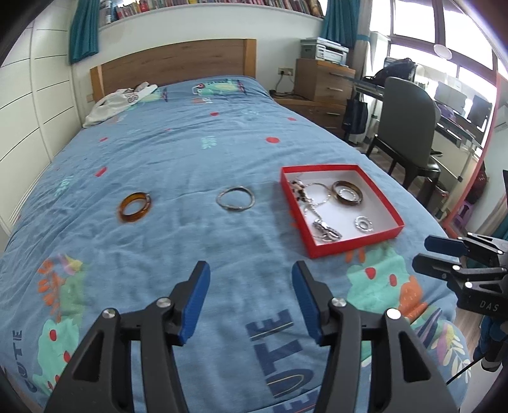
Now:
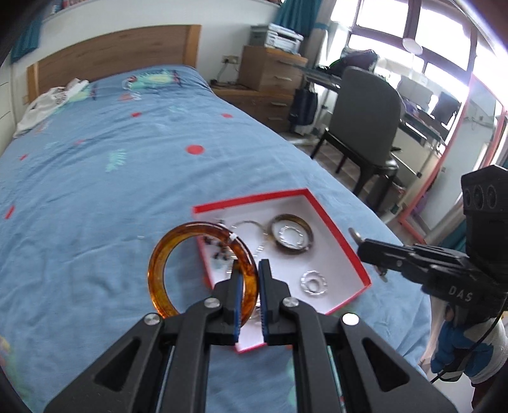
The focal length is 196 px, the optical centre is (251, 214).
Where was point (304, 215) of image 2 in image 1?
[356, 183]
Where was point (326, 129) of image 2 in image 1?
[375, 135]
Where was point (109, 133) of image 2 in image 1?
[194, 125]
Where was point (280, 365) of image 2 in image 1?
[341, 272]
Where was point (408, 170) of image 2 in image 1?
[450, 174]
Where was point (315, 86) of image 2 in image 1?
[364, 96]
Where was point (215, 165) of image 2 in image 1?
[290, 150]
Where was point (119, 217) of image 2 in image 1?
[221, 174]
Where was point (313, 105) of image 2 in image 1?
[364, 114]
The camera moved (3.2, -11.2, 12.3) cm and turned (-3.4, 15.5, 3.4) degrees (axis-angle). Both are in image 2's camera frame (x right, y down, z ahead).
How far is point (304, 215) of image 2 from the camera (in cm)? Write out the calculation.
Same point in image 1: (356, 183)
Lens distortion: too large to triangulate
Estimated depth ≈ 34.3 cm
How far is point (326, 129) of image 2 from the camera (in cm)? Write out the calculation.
Same point in image 1: (375, 135)
Lens distortion: too large to triangulate
Estimated depth ≈ 105.5 cm
